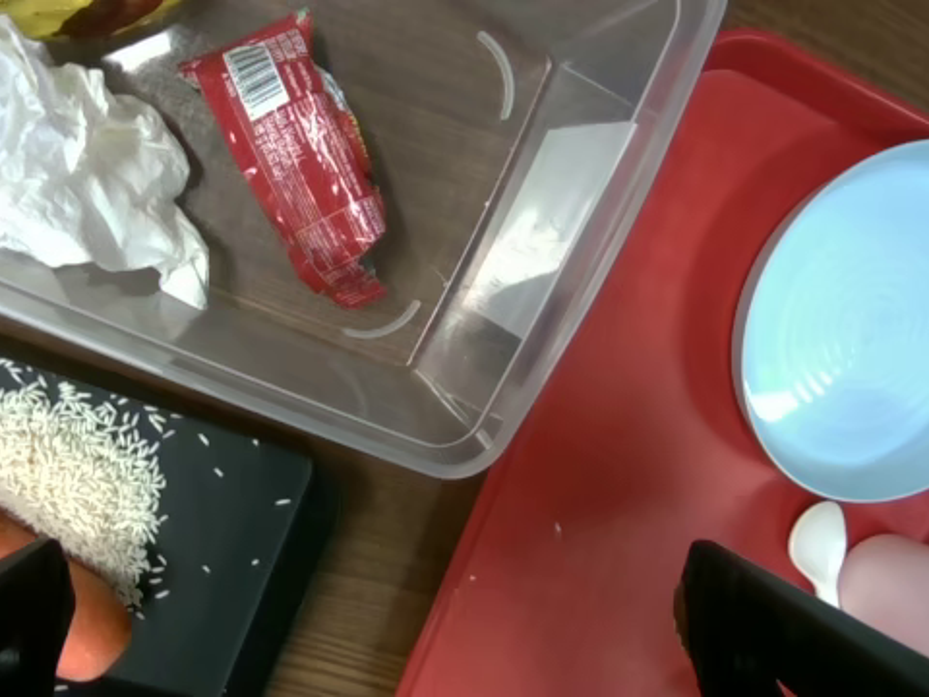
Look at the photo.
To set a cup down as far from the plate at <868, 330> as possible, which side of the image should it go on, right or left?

Left.

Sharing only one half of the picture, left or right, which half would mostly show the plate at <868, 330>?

Right.

